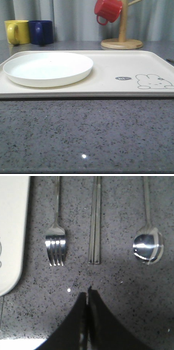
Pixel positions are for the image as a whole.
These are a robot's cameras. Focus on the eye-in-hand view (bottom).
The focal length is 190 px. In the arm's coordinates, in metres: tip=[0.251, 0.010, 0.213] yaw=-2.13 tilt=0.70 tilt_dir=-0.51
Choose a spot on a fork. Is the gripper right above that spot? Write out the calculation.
Fork: at (56, 243)
Where the gripper would land: (93, 312)
Error right in the image: about -0.042 m
Error up in the image: about 0.080 m
Image right, in the arm's axes = (cos(yaw), sin(yaw)) = (cos(-2.13), sin(-2.13)) = (-0.531, -0.848)
Image up, in the arm's axes = (-sin(yaw), cos(yaw)) = (0.848, -0.531)
Move = error right * image right + error up * image up = -0.042 * (-0.531, -0.848) + 0.080 * (0.848, -0.531) = (0.090, -0.007) m
Goal = tip + move = (0.251, 0.010) + (0.090, -0.007) = (0.341, 0.003) m
Distance to move = sqrt(0.090^2 + (-0.007)^2) = 0.090 m
Lined up (within 0.02 m)? 0.090 >= 0.02, so no
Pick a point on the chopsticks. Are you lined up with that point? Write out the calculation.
Chopsticks: at (95, 220)
Where the gripper would land: (93, 312)
Error right in the image: about 0.007 m
Error up in the image: about 0.115 m
Image right, in the arm's axes = (cos(yaw), sin(yaw)) = (cos(-2.13), sin(-2.13)) = (-0.531, -0.848)
Image up, in the arm's axes = (-sin(yaw), cos(yaw)) = (0.848, -0.531)
Move = error right * image right + error up * image up = 0.007 * (-0.531, -0.848) + 0.115 * (0.848, -0.531) = (0.094, -0.067) m
Goal = tip + move = (0.251, 0.010) + (0.094, -0.067) = (0.345, -0.057) m
Distance to move = sqrt(0.094^2 + (-0.067)^2) = 0.115 m
Lined up (within 0.02 m)? 0.115 >= 0.02, so no
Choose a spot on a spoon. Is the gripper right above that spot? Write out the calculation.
Spoon: at (148, 245)
Where the gripper would land: (93, 312)
Error right in the image: about 0.070 m
Error up in the image: about 0.078 m
Image right, in the arm's axes = (cos(yaw), sin(yaw)) = (cos(-2.13), sin(-2.13)) = (-0.531, -0.848)
Image up, in the arm's axes = (-sin(yaw), cos(yaw)) = (0.848, -0.531)
Move = error right * image right + error up * image up = 0.070 * (-0.531, -0.848) + 0.078 * (0.848, -0.531) = (0.029, -0.101) m
Goal = tip + move = (0.251, 0.010) + (0.029, -0.101) = (0.280, -0.091) m
Distance to move = sqrt(0.029^2 + (-0.101)^2) = 0.105 m
Lined up (within 0.02 m)? 0.105 >= 0.02, so no
